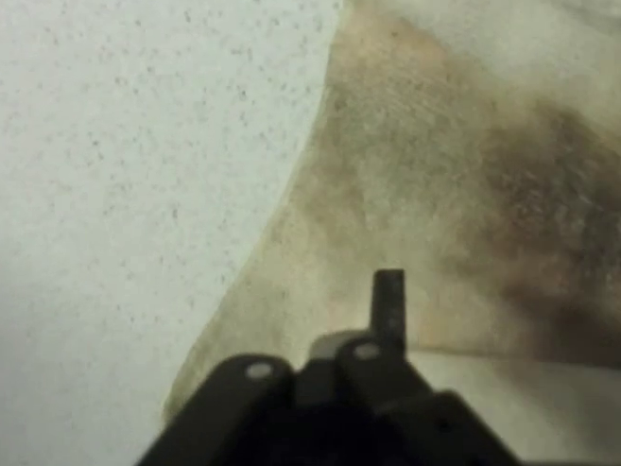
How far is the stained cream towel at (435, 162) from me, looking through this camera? The stained cream towel at (435, 162) sits about 7 in away.
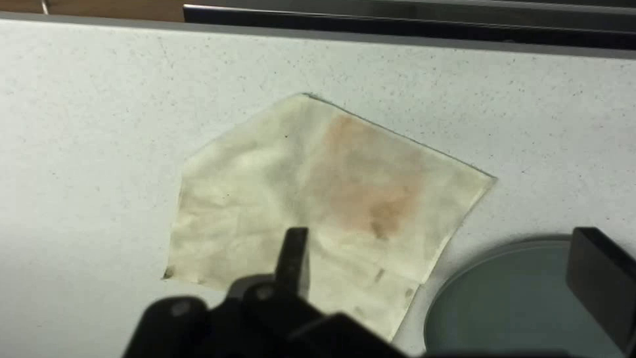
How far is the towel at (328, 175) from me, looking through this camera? The towel at (328, 175) sits about 19 in away.
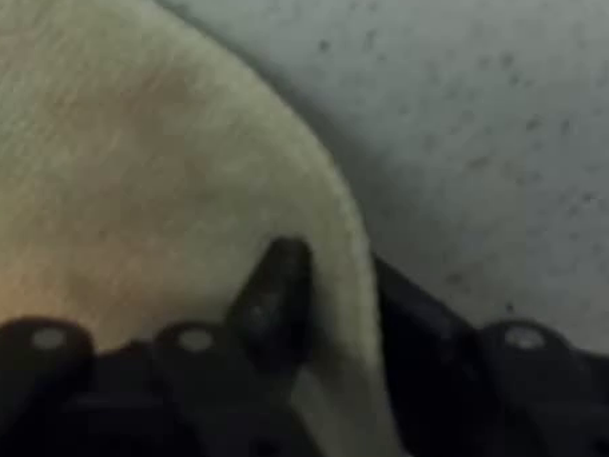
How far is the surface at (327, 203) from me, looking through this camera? The surface at (327, 203) sits about 6 in away.
